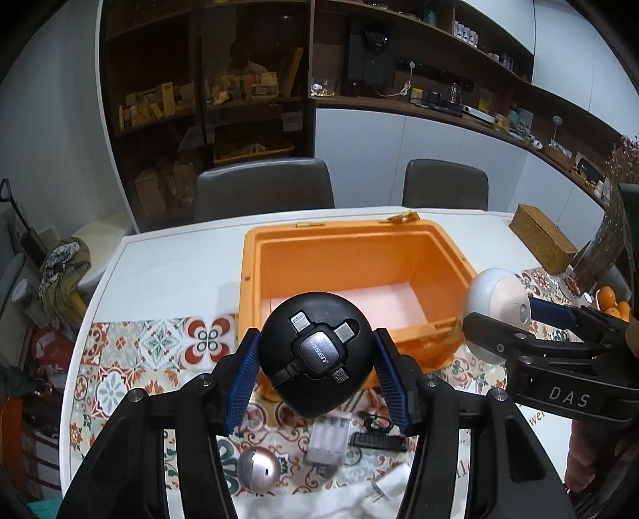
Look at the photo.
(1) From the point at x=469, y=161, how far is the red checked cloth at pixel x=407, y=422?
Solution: Can't see any red checked cloth.
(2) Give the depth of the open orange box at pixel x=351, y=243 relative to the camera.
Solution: 35.4 centimeters.
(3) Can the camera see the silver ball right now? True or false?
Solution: True.
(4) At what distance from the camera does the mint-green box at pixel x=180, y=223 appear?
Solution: Mint-green box not visible.
